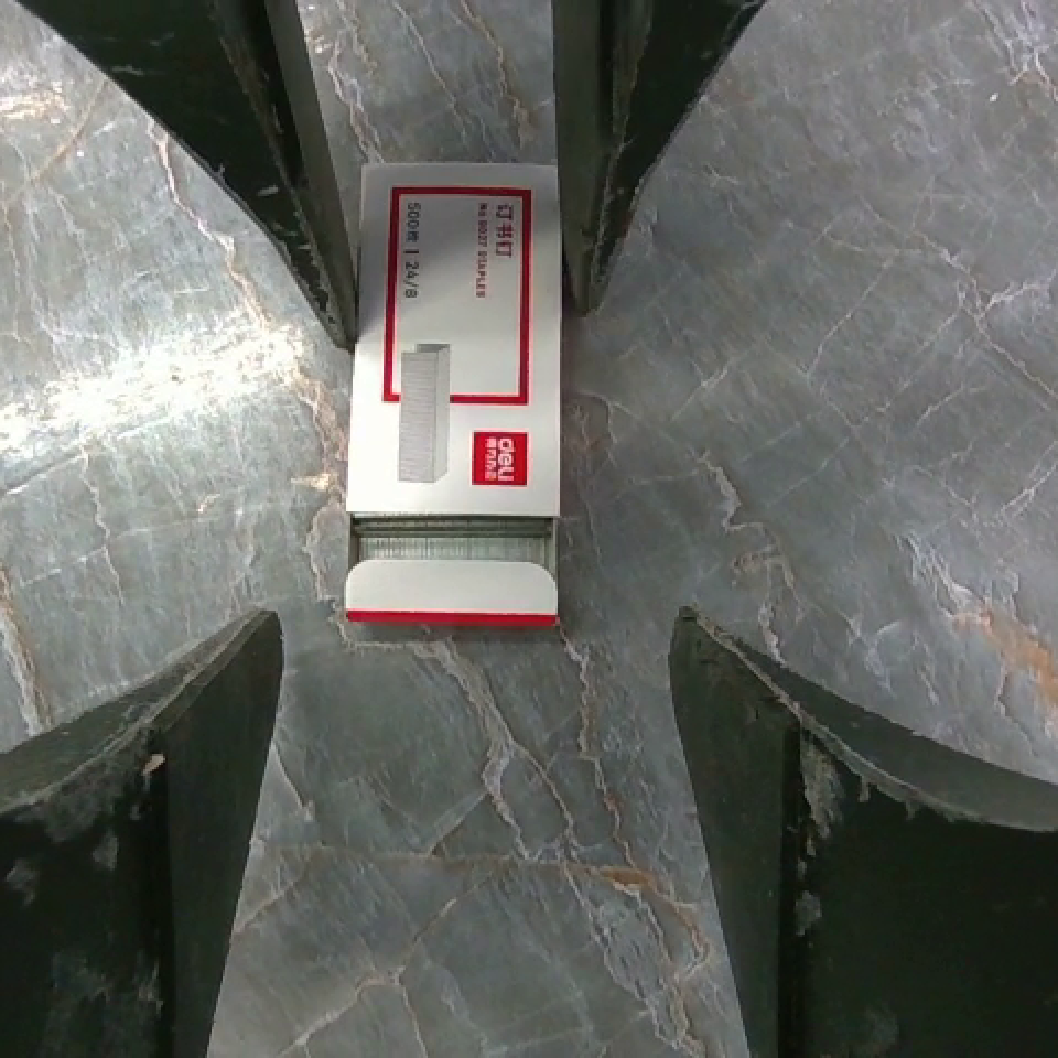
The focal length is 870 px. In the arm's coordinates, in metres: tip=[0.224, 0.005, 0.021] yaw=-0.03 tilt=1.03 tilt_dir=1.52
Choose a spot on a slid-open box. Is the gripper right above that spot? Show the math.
Slid-open box: at (452, 450)
Going straight down, the gripper lands at: (471, 638)
Gap right in the image: about -0.003 m
Gap up in the image: about 0.034 m
Image right, in the arm's axes = (cos(yaw), sin(yaw)) = (cos(-0.03), sin(-0.03)) = (1.000, -0.030)
Image up, in the arm's axes = (-sin(yaw), cos(yaw)) = (0.030, 1.000)
Move = gap right * image right + gap up * image up = -0.003 * (1.000, -0.030) + 0.034 * (0.030, 1.000) = (-0.002, 0.034) m
Goal = tip + move = (0.224, 0.005) + (-0.002, 0.034) = (0.222, 0.039) m
Distance to move = sqrt((-0.002)^2 + 0.034^2) = 0.034 m
Lined up (within 0.02 m)? 0.034 >= 0.02, so no
